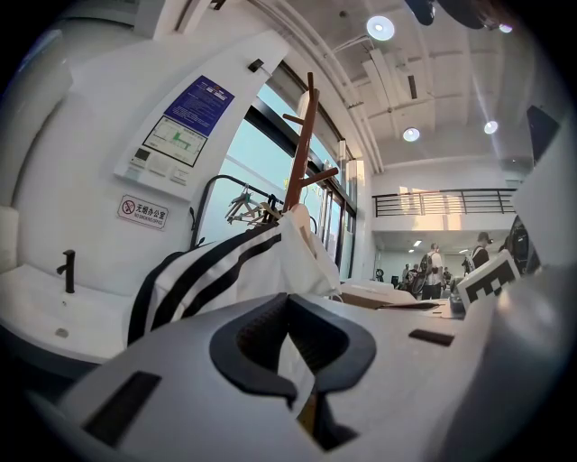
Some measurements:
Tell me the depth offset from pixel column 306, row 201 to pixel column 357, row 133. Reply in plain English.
Just about 1.21 m.
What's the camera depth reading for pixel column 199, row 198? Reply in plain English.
That's 0.64 m.
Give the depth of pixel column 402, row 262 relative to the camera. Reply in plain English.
That's 4.07 m.
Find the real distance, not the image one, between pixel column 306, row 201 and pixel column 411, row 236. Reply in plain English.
Around 4.68 m.
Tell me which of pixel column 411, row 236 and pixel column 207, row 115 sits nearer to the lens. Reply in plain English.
Pixel column 207, row 115 is the nearer one.
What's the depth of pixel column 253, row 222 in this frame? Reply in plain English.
1.03 m from the camera.
